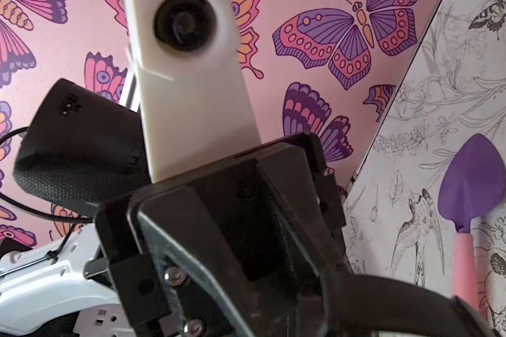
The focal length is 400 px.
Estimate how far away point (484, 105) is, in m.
0.448
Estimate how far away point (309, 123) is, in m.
0.731
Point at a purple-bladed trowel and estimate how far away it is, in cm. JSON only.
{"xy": [474, 185], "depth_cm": 39.9}
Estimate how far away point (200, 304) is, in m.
0.150
